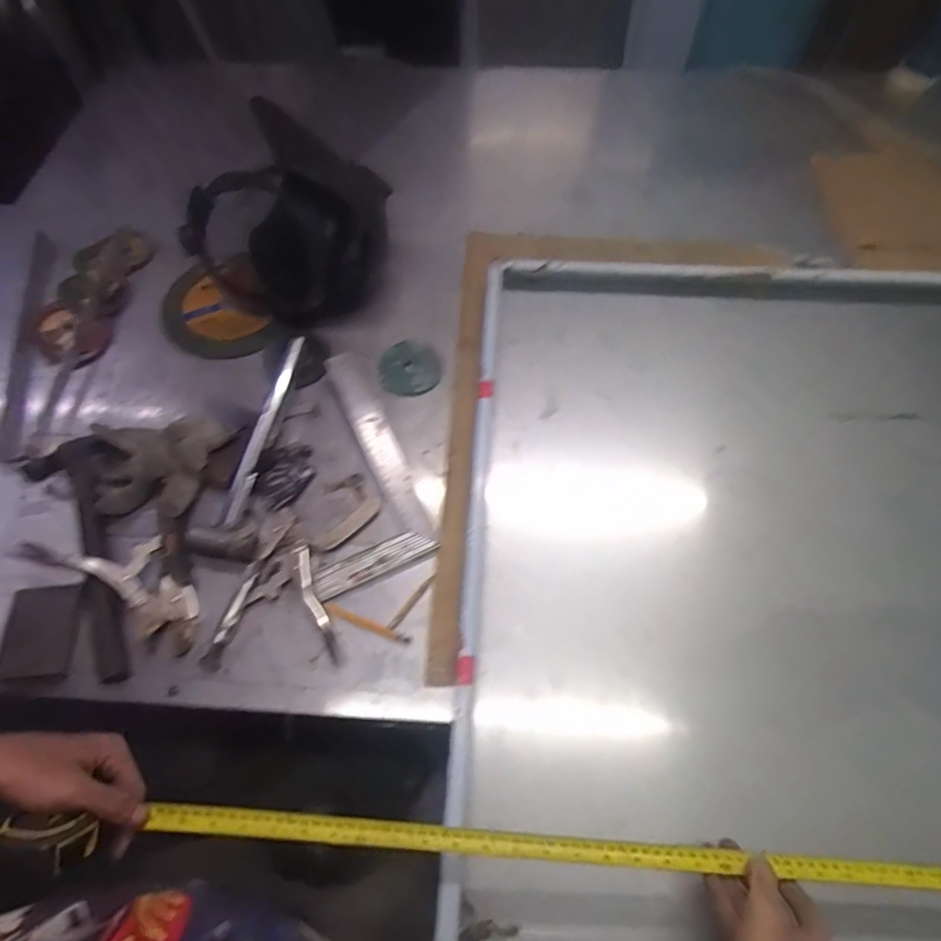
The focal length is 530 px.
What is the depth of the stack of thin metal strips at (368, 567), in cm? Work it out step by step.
Opposite edges: (315, 591), (434, 540)
Real size ≈ 15.3 cm
Size in pixels = √((434 − 315)² + (591 − 540)²) = 129 px
Distance from the camera = focal length × real size ÷ size in pixels = 530 × 15.3 ÷ 129 = 62.9 cm
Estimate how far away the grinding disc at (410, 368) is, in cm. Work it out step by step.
Opposite edges: (377, 368), (442, 368)
Real size ≈ 9.2 cm
Size in pixels = 442 − 377 = 65 px
Distance from the camera = focal length × real size ÷ size in pixels = 530 × 9.2 ÷ 65 = 75.0 cm
